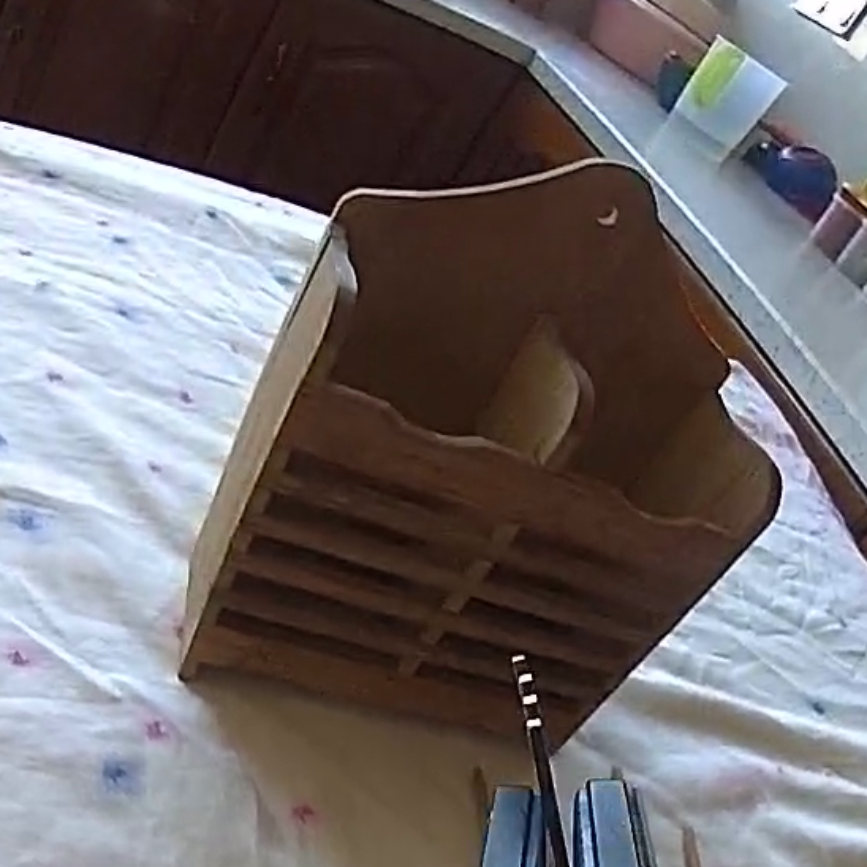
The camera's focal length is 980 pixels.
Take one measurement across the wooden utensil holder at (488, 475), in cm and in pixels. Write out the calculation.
True size ≈ 18.2 cm
Opposite edges: (449, 725), (552, 170)
Size in the image = √((552 - 449)² + (725 - 170)²) = 564 px
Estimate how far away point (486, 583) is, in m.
0.286
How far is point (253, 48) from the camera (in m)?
1.119
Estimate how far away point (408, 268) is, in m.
0.275
